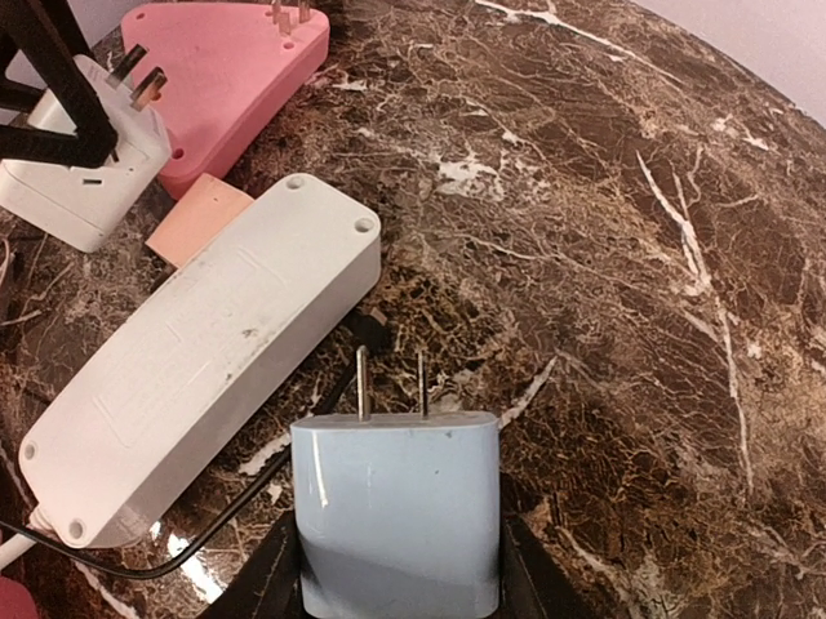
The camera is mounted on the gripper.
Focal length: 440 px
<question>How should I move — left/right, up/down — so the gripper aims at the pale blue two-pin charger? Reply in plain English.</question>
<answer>Correction is 0.1 centimetres to the left and 2.3 centimetres up.</answer>
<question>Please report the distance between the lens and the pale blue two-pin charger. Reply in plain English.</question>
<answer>Its depth is about 7.5 centimetres.</answer>
